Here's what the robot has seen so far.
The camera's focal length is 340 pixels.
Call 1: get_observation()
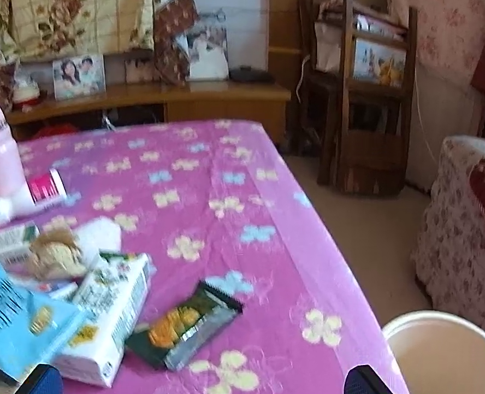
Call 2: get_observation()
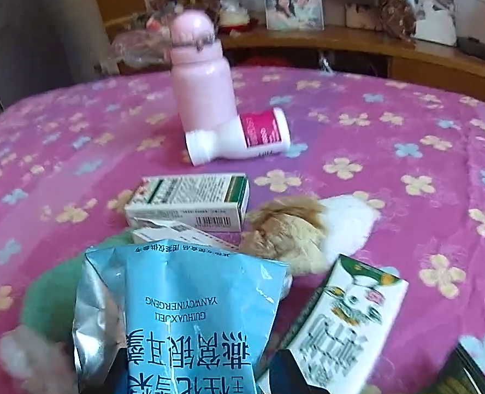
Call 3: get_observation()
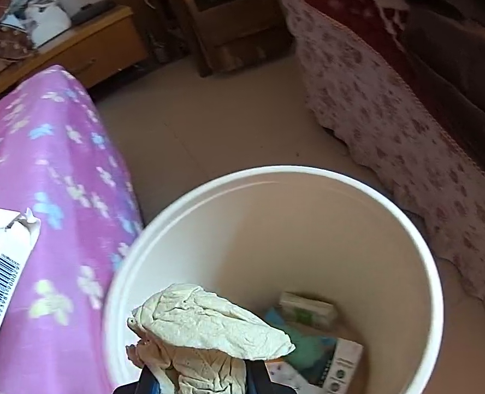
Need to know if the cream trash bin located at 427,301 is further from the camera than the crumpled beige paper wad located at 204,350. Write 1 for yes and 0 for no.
1
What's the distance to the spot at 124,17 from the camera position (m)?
1.19 meters.
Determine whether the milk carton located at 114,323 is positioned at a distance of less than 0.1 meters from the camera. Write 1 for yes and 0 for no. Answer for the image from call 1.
0
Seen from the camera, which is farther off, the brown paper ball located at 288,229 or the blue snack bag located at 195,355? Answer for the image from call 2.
The brown paper ball.
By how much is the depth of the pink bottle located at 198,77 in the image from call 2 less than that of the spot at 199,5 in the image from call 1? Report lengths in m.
1.13 meters.
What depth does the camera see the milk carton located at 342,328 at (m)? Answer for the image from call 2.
0.16 meters.
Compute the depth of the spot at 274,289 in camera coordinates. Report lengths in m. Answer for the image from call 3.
0.44 meters.
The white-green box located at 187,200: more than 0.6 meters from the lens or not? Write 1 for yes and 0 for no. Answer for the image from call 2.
0
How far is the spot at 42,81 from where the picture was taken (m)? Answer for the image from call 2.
1.63 meters.
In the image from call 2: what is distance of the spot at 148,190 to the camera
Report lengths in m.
0.30 meters.
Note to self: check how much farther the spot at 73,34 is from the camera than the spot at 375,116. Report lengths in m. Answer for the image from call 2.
1.41 meters.
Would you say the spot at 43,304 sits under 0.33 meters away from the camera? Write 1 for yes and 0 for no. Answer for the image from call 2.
1
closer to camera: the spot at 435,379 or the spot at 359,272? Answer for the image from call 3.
The spot at 359,272.
